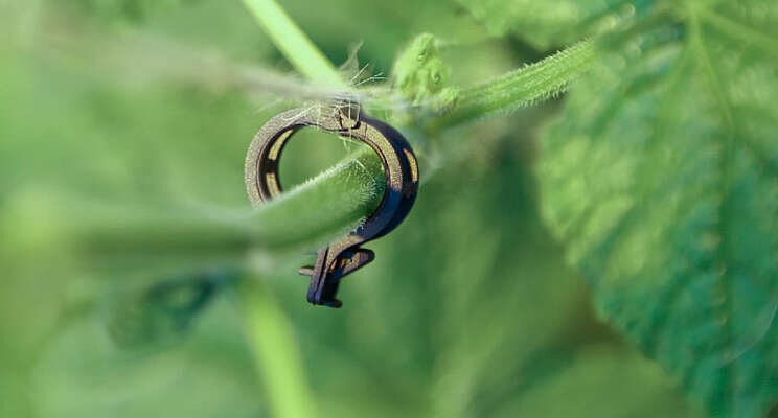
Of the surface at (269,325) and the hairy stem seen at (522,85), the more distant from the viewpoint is the surface at (269,325).
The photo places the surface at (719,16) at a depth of 220 mm.
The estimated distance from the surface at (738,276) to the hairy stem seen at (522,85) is 48 mm.
